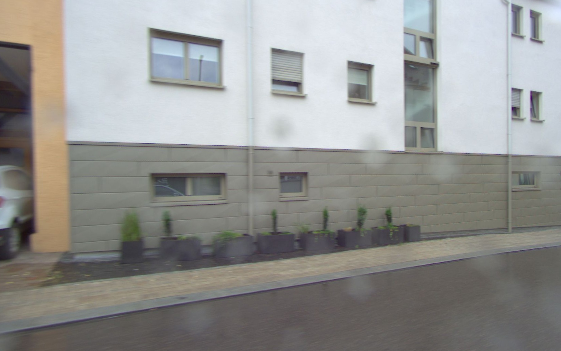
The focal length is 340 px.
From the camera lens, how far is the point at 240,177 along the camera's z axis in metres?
7.76

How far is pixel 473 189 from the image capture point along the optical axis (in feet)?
36.2

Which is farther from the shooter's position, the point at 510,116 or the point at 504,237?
the point at 510,116

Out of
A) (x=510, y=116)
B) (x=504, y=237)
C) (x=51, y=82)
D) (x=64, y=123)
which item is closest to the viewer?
(x=64, y=123)

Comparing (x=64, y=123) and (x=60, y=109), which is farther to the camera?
(x=60, y=109)

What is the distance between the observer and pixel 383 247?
7935 mm

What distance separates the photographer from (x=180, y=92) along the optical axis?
286 inches

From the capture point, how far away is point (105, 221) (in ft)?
21.8

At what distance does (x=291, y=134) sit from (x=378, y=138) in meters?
2.70

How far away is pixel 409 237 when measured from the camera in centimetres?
915

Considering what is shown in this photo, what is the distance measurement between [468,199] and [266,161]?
23.5ft

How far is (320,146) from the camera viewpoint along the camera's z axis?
864 centimetres

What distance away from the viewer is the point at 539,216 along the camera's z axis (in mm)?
12493

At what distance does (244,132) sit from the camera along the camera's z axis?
7792mm

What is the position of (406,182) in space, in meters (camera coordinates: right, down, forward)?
(3.70, 0.21, 9.76)

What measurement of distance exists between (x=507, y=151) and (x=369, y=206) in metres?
6.11

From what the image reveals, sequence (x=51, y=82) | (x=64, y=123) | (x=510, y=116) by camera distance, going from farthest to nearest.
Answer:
(x=510, y=116)
(x=51, y=82)
(x=64, y=123)

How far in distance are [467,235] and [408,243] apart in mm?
2491

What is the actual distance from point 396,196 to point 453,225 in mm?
2580

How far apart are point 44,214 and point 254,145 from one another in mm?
4415

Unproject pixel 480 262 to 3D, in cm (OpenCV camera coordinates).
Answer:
(676, 284, 1110)

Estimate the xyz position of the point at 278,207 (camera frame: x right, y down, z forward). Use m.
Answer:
(-0.05, 0.74, 8.09)
